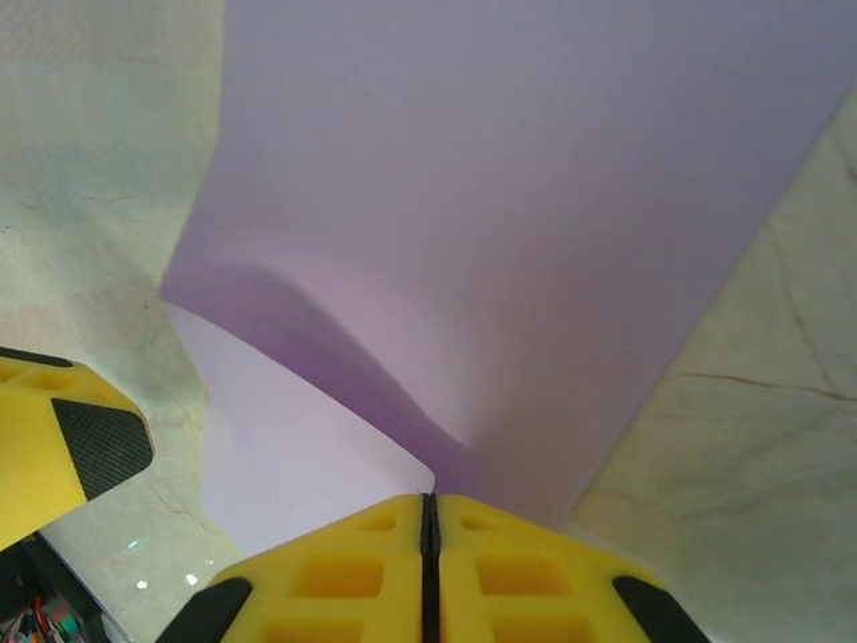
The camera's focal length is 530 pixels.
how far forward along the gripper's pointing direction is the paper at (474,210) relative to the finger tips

0.013m

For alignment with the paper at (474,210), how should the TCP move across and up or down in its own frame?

0.007m right; 0.052m up

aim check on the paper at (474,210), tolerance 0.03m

no

